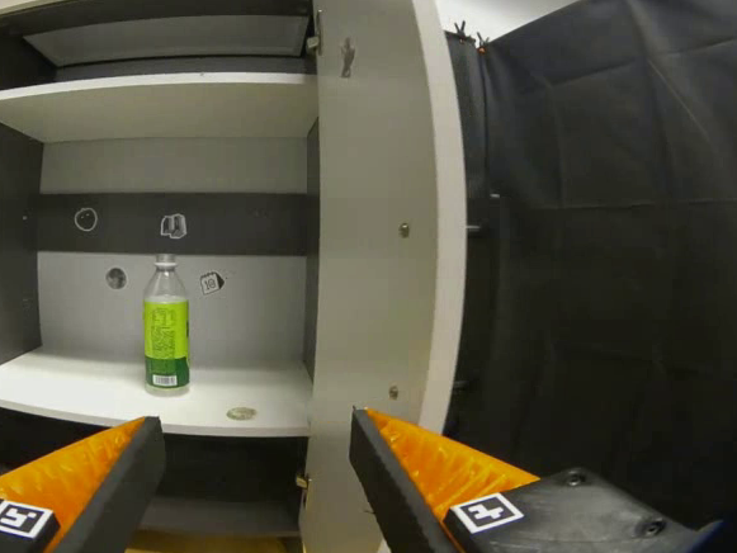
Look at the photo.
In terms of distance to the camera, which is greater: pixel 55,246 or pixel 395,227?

Pixel 55,246 is the more distant one.

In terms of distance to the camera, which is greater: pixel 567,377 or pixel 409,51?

Pixel 567,377 is the more distant one.

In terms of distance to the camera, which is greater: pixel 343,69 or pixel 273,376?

Pixel 273,376 is the more distant one.

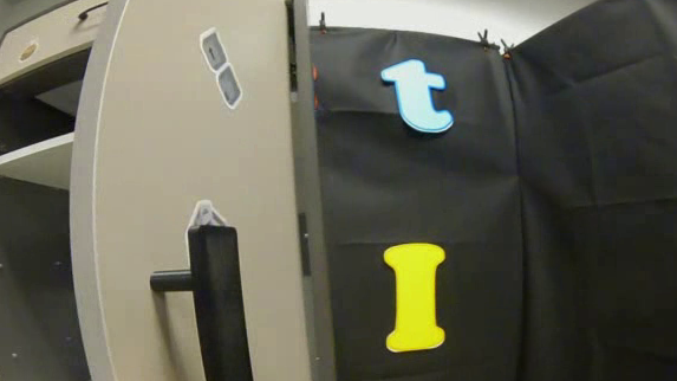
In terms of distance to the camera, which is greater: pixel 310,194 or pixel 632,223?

Pixel 632,223 is the more distant one.

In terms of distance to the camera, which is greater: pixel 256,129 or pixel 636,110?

Pixel 636,110 is the more distant one.

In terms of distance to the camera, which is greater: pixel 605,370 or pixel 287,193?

Pixel 605,370 is the more distant one.

